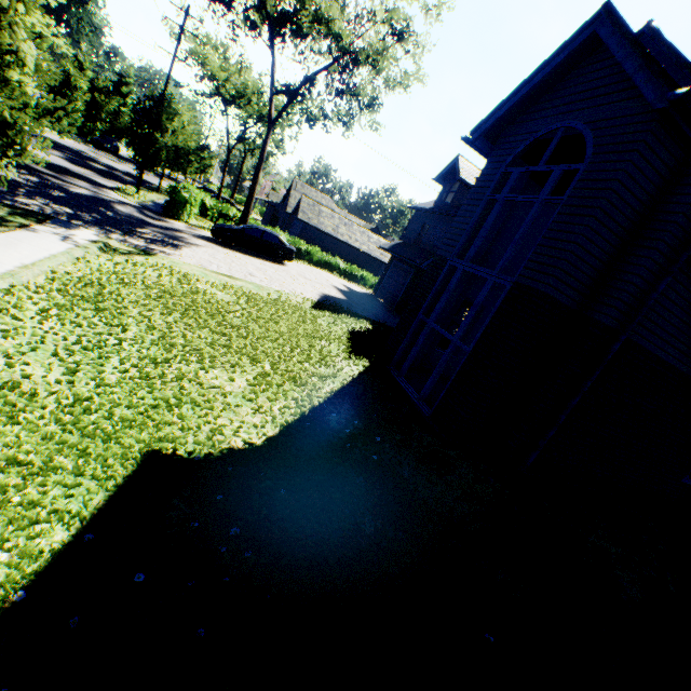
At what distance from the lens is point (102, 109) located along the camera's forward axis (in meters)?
37.8

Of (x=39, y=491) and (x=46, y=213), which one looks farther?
(x=46, y=213)

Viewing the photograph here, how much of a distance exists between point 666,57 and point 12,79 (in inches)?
509

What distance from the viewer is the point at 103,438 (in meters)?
4.47

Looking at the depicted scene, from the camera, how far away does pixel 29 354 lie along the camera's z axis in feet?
17.8

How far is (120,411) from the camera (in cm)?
501

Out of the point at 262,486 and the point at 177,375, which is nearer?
the point at 262,486

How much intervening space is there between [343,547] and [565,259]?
6.13 meters

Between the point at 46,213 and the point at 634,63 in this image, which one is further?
the point at 46,213

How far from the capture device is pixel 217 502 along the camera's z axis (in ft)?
13.8

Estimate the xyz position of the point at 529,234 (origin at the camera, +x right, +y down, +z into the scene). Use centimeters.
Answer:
(594, -357, 1114)

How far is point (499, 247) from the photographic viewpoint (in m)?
11.0

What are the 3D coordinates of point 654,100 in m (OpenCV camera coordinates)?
(4.75, -3.75, 5.30)

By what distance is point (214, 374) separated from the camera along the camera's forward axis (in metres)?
6.95

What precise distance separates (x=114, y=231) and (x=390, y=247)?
1670cm

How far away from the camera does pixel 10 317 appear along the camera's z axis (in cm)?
601

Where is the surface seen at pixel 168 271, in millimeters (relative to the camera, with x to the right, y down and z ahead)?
(-5856, -2453, 11461)

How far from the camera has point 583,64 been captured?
7.48 metres

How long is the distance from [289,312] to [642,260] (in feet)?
32.4

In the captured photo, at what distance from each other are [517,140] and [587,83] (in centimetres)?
161

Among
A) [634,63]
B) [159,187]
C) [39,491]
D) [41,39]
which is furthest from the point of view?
[41,39]

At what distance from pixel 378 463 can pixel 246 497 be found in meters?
2.43

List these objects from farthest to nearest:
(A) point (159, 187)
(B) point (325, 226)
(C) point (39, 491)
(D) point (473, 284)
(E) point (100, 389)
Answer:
(B) point (325, 226) → (A) point (159, 187) → (D) point (473, 284) → (E) point (100, 389) → (C) point (39, 491)
